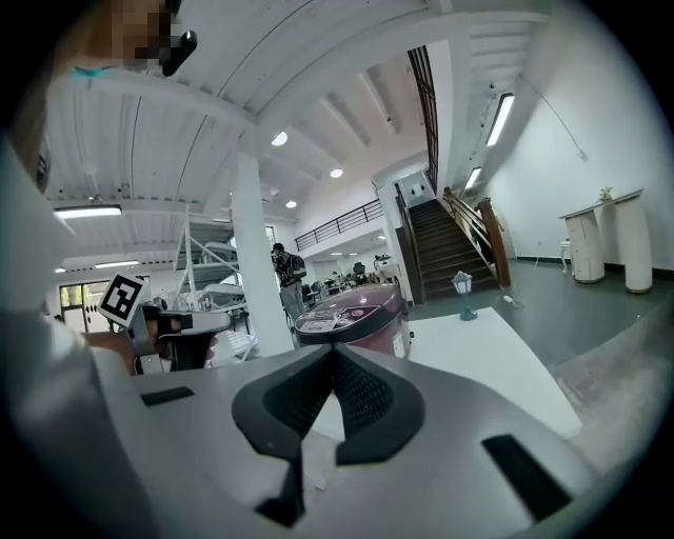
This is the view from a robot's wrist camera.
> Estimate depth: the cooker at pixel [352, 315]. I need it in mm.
The depth is 309 mm.
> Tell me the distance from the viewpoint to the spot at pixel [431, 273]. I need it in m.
It's 2.780 m away.
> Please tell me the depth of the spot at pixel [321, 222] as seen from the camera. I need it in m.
That's 8.080 m.
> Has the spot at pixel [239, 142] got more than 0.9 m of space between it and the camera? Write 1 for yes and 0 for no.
1
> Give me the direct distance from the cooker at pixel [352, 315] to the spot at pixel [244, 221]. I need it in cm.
About 149.6 cm apart.
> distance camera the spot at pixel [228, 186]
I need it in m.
About 1.860 m.
